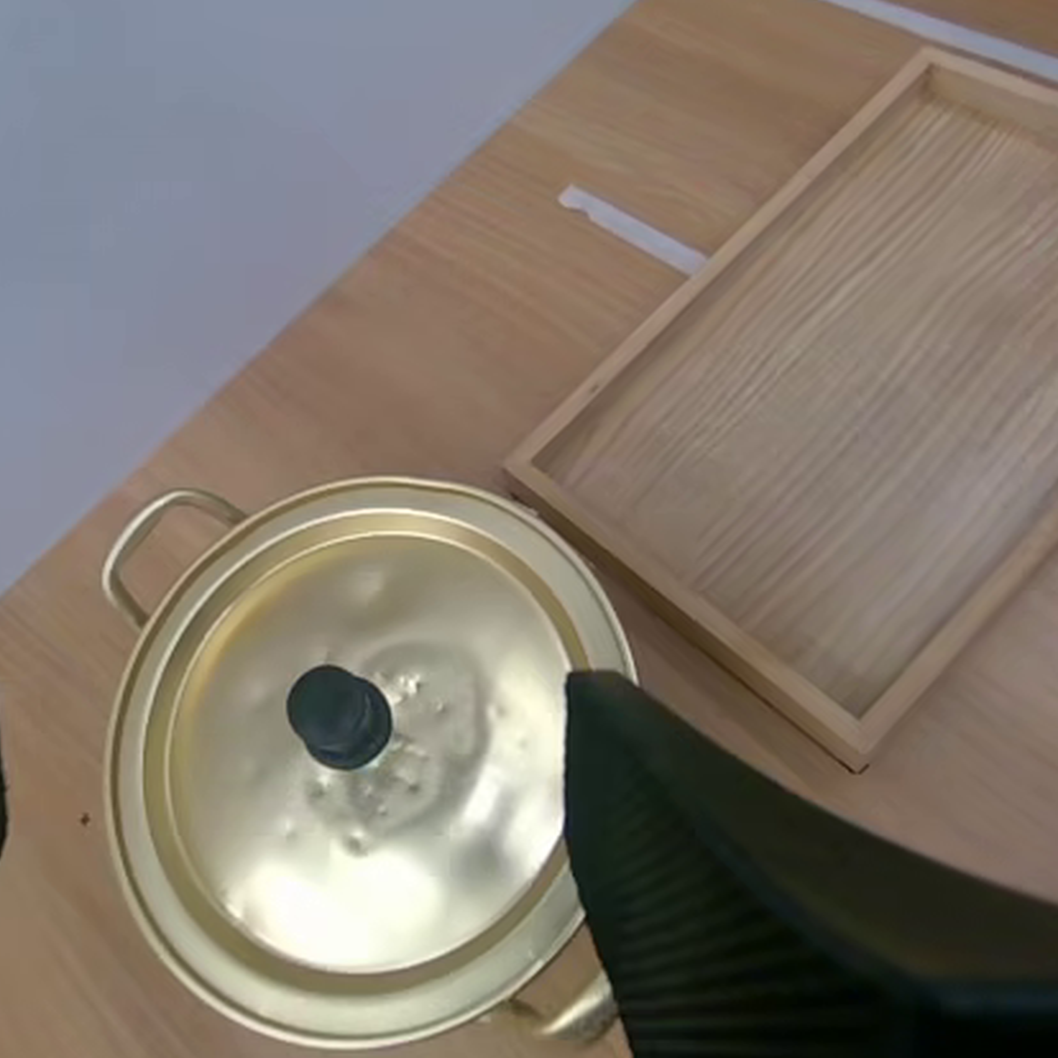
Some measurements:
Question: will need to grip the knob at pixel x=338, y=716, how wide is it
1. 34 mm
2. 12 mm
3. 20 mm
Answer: 1

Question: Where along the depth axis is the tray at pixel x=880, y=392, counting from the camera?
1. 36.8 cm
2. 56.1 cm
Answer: 1

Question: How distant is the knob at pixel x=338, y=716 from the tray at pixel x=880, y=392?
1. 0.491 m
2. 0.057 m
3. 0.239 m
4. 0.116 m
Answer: 3

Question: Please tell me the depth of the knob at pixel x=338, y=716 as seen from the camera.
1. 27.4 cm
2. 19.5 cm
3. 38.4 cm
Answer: 1

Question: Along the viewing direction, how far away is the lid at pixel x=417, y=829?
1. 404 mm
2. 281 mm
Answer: 2

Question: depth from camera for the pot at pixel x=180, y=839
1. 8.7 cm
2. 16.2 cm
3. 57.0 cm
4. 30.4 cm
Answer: 4

